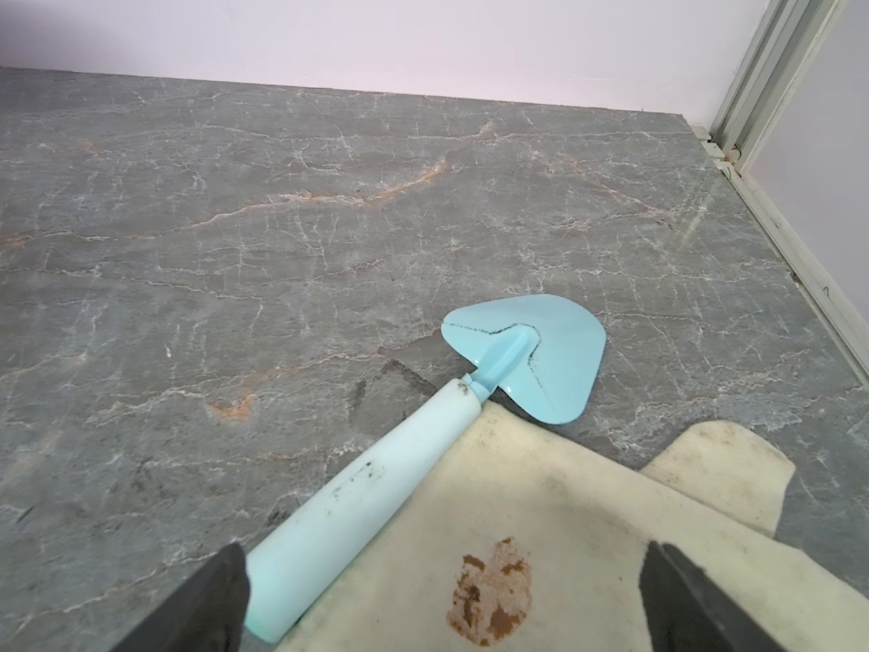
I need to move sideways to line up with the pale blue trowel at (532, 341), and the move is 3.9 cm right.
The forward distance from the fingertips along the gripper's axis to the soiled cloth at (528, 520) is 5.6 cm.
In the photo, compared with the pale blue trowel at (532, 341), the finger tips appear lower.
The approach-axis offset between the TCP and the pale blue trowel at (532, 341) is 11.8 cm.
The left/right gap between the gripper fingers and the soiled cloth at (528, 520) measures 3.0 cm right.
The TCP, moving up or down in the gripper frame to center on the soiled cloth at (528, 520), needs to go 4.9 cm down.
